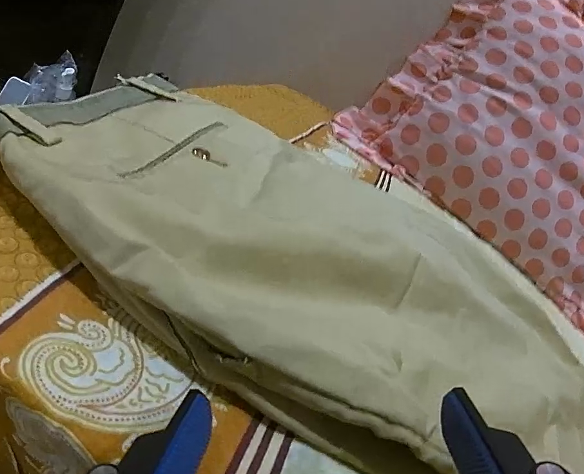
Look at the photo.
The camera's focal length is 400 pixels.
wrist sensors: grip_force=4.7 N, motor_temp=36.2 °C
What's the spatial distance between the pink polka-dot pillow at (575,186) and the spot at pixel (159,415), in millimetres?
551
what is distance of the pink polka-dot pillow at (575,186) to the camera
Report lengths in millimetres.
435
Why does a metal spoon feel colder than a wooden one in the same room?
Metal conducts heat away from your hand faster than wood does.
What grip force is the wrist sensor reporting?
4.7 N
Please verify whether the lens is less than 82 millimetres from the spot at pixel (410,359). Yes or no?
No
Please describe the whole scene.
A garment is laid out across a patterned bed cover, with a dotted cushion or cloth beside it and a plain wall behind. Some clear plastic is visible in the far corner. Two dark gripper tips reach in from the bottom edge.
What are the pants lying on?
The pants are lying on top of the bedspread.
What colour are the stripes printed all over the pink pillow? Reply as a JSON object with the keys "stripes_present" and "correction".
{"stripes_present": false, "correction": "The pink pillow has round dots printed on it, not stripes."}
